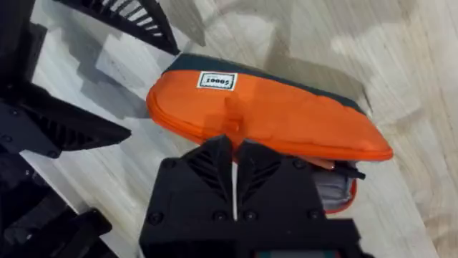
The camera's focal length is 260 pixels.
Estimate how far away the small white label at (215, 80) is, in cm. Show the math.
Actual size: about 3.6 cm
Opposite edges: (199, 79), (235, 82)
Size in the image = sqrt((235 - 199)^2 + (82 - 79)^2) = 36 px
Depth = focal length * actual size / size in the image = 260 * 3.6 / 36 = 26.0 cm
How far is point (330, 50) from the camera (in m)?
0.267
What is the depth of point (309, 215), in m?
0.109
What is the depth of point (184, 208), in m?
0.111
